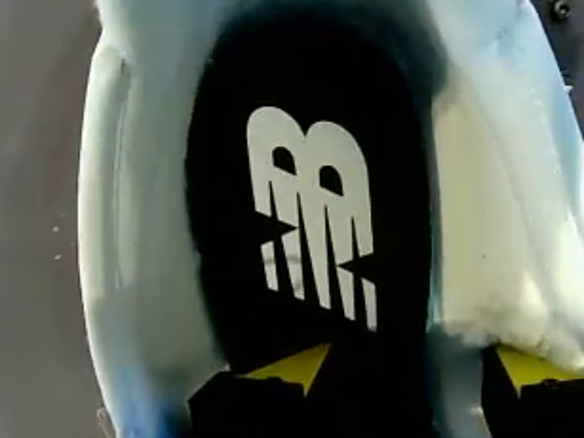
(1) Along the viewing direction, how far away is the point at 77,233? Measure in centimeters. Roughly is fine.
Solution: 15
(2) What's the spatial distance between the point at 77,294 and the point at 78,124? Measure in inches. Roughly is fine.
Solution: 3
